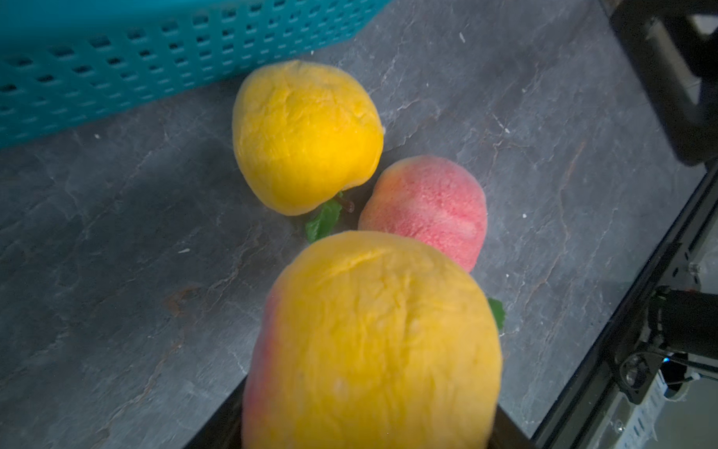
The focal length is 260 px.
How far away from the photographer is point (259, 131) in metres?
0.114

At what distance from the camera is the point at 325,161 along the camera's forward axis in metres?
0.117

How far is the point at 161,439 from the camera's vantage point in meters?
0.142

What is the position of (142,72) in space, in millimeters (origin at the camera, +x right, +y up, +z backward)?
(-94, 62, -113)

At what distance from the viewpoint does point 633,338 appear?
11.29 inches

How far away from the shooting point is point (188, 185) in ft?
0.507

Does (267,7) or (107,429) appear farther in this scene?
(107,429)

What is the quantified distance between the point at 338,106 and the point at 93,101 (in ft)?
0.366

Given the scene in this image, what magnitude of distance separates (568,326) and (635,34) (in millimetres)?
245

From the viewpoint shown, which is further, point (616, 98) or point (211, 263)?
point (616, 98)

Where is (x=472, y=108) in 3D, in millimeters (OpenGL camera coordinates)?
(103, 98, -240)

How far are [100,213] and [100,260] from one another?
2.4cm

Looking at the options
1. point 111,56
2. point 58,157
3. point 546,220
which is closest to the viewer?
point 111,56

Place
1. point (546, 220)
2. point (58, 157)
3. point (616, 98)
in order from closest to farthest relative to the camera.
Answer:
point (58, 157), point (546, 220), point (616, 98)

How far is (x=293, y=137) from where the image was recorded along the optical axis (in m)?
0.112

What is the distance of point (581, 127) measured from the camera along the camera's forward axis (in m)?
0.296

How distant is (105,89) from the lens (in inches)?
4.41

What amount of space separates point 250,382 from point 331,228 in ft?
0.365

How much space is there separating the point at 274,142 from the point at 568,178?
12.23 inches

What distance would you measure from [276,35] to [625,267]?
421 millimetres

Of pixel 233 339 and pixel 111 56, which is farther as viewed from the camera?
pixel 233 339

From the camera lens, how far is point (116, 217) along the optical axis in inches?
5.56

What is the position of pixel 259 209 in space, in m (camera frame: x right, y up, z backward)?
(-0.064, 0.009, -0.168)
